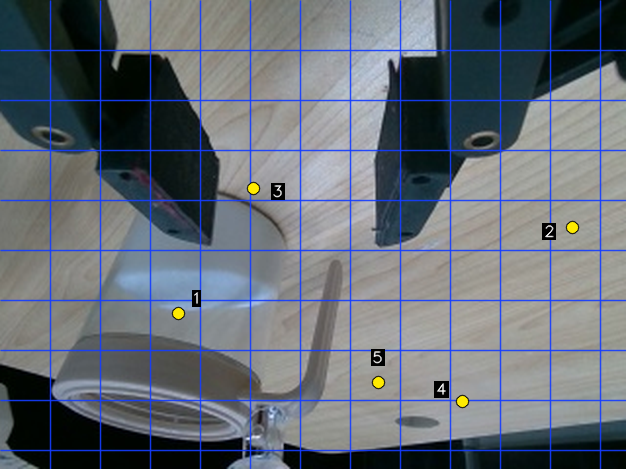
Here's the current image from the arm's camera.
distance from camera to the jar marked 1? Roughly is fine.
17 centimeters
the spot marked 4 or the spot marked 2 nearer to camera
The spot marked 2
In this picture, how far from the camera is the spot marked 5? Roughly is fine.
38 centimeters
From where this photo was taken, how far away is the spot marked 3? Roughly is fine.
20 centimeters
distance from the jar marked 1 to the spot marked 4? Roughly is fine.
33 centimeters
